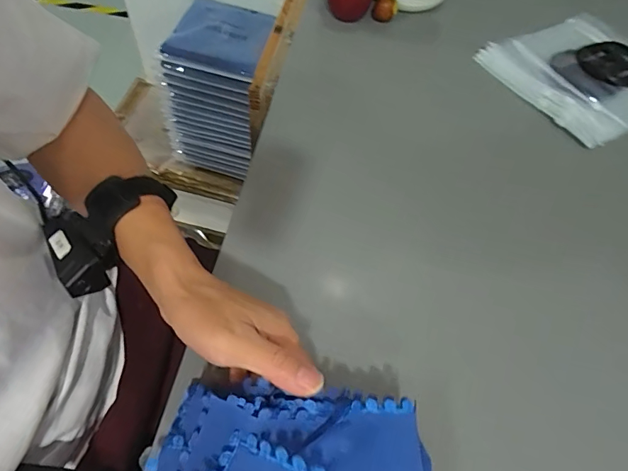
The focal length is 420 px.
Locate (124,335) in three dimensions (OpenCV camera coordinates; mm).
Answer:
(-204, 106, 456)

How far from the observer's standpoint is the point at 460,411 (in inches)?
15.34

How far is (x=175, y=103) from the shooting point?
0.724 m

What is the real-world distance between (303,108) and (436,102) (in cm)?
18.7

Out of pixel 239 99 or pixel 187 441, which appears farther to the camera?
pixel 239 99

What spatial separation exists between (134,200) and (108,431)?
22.1 centimetres

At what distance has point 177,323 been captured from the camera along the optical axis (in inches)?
10.91

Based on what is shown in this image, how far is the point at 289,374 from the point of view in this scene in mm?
265

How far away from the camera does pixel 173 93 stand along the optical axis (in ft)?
2.311

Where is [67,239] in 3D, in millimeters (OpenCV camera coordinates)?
(-190, 2, 321)

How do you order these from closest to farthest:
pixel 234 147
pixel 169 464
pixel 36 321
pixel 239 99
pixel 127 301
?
1. pixel 169 464
2. pixel 36 321
3. pixel 127 301
4. pixel 239 99
5. pixel 234 147

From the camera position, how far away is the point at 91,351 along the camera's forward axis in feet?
1.305

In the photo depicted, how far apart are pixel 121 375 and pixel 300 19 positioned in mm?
527

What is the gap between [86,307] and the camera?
1.322ft

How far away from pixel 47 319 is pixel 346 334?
0.807 feet

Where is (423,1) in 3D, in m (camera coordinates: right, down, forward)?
(0.162, -0.350, 0.612)

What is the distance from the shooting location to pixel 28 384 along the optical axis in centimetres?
32.8

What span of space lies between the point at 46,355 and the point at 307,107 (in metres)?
0.430

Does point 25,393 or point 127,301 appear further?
point 127,301

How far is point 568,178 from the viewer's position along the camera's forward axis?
542 millimetres

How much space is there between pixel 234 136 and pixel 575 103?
528 millimetres

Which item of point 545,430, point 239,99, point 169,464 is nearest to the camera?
point 169,464
